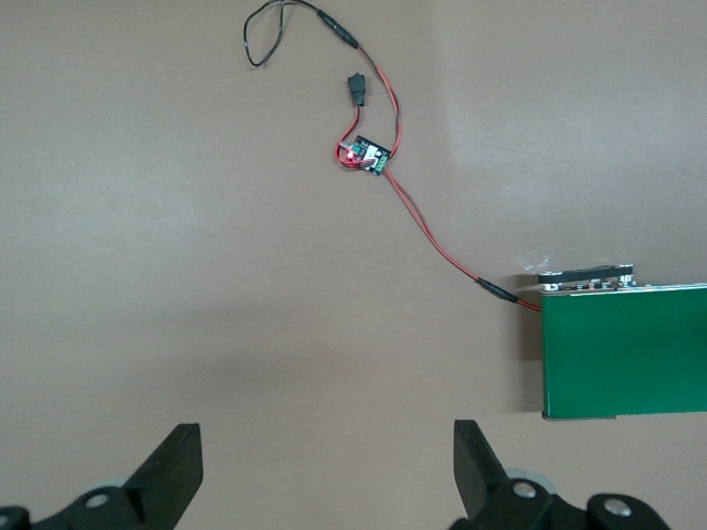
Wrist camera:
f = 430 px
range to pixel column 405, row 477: 60.2 centimetres.
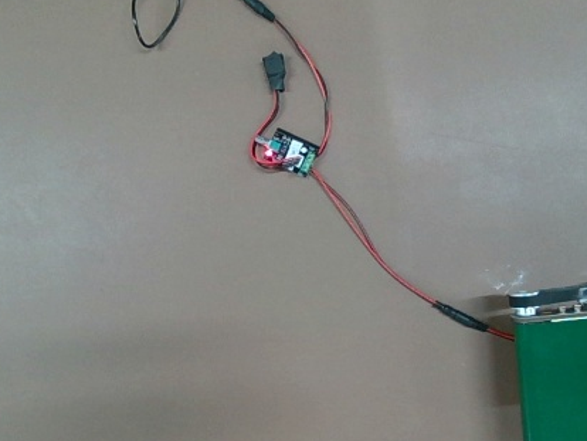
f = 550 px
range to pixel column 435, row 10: 57.4 centimetres.
